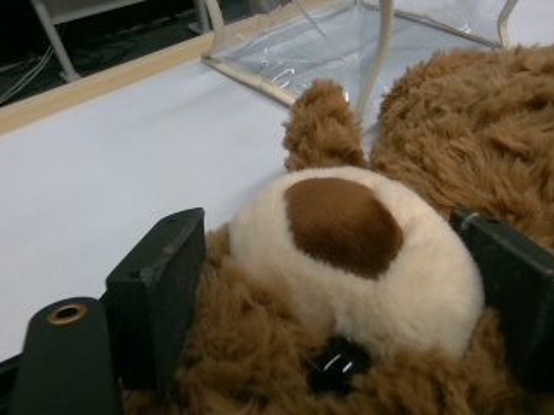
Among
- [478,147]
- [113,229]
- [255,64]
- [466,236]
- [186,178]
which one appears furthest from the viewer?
[255,64]

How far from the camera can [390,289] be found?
0.079 m

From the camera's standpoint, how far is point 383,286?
79mm

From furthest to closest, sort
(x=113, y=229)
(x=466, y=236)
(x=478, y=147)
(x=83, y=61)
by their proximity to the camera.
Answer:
(x=83, y=61) → (x=113, y=229) → (x=478, y=147) → (x=466, y=236)

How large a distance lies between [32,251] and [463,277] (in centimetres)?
24.6

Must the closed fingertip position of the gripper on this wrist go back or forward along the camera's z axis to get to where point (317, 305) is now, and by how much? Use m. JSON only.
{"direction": "back", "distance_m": 0.029}

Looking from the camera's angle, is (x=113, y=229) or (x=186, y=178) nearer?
(x=113, y=229)

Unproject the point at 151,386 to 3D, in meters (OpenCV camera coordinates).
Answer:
(-0.024, 0.034, 0.072)

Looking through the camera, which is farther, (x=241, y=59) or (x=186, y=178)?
(x=241, y=59)

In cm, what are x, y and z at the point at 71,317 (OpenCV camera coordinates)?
(-3.6, 1.9, 6.7)

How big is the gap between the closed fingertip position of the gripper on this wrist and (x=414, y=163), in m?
0.069

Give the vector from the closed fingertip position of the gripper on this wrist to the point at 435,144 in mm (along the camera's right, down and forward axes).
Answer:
(52, -34, 42)

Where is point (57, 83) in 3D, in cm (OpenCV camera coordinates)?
(-95.1, -53.9, 166.7)

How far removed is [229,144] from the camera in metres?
0.299

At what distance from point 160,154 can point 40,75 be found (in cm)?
183.5

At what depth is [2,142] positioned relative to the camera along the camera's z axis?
0.317 m

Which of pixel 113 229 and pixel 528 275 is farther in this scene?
pixel 113 229

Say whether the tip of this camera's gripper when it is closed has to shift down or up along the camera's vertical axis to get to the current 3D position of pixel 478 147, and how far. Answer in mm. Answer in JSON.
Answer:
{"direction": "up", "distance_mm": 31}

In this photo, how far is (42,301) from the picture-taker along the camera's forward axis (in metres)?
0.210

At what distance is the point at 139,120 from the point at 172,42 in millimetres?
1795

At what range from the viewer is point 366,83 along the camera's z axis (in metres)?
0.267

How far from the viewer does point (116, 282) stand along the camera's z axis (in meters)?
0.069

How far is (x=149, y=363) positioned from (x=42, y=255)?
0.657 ft

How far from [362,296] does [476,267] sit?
0.029 metres

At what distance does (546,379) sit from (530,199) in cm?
6.0

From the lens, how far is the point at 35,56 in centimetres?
177.7

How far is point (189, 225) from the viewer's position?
0.093m
